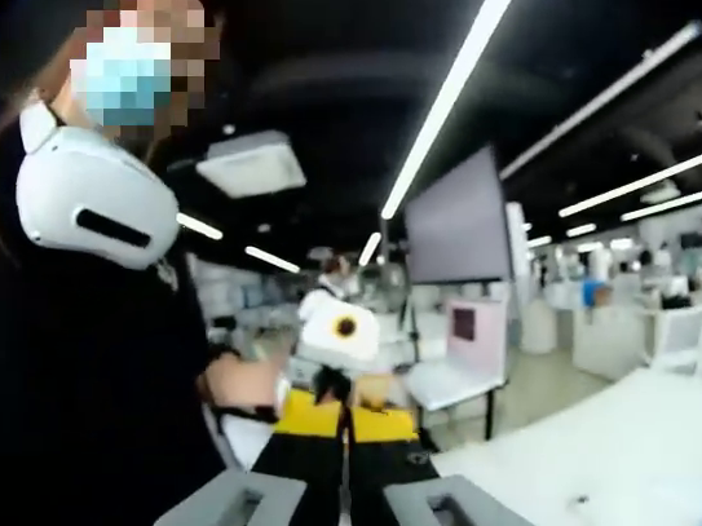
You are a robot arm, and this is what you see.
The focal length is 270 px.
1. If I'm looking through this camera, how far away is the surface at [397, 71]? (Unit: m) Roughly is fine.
Its depth is about 1.74 m.
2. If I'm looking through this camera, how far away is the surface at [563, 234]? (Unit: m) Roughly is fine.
Its depth is about 4.04 m.
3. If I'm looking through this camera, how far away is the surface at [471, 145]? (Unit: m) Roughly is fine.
Its depth is about 2.88 m.
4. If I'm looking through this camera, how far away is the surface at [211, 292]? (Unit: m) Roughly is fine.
Its depth is about 5.12 m.
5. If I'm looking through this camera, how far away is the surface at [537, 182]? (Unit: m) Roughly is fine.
Its depth is about 3.52 m.
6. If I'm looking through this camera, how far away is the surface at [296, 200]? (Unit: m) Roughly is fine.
Its depth is about 3.99 m.
